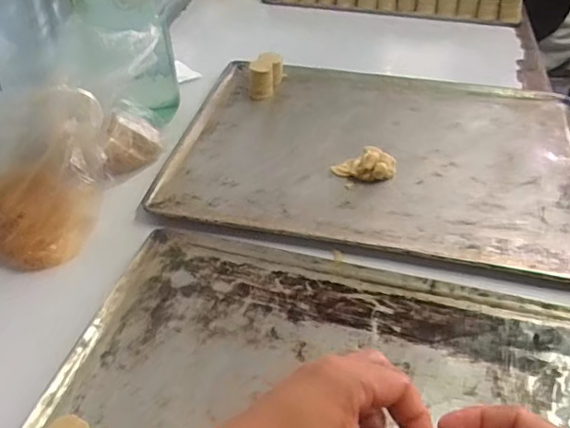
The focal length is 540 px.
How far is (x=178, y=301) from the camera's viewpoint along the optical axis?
47.5cm

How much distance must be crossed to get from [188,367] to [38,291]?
0.562ft

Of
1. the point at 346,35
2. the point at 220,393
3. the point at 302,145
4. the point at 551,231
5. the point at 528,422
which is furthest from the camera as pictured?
the point at 346,35

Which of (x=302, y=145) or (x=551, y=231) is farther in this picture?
(x=302, y=145)

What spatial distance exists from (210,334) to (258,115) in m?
0.324

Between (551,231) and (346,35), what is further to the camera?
(346,35)

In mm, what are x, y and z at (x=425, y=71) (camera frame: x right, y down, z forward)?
(280, -284, 1081)

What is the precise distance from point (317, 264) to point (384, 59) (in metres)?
0.710

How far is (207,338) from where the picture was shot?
0.448 meters

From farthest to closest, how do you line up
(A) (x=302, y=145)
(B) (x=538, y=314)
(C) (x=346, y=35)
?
(C) (x=346, y=35)
(A) (x=302, y=145)
(B) (x=538, y=314)

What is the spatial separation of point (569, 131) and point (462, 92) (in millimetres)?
143

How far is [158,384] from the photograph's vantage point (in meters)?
0.416

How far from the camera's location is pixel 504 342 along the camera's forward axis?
439 mm

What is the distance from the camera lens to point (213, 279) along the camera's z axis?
491mm

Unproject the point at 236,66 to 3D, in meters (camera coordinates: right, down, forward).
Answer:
(-0.069, -0.211, 0.779)

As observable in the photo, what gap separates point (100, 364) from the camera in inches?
16.72

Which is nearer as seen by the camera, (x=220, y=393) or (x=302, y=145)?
(x=220, y=393)

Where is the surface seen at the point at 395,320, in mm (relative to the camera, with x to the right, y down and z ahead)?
(93, 89, 456)

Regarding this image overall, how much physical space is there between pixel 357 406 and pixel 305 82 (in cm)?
53.2

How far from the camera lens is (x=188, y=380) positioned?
0.418 m

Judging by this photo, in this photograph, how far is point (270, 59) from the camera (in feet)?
2.379

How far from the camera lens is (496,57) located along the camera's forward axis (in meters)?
1.029

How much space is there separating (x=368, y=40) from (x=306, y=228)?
0.672m
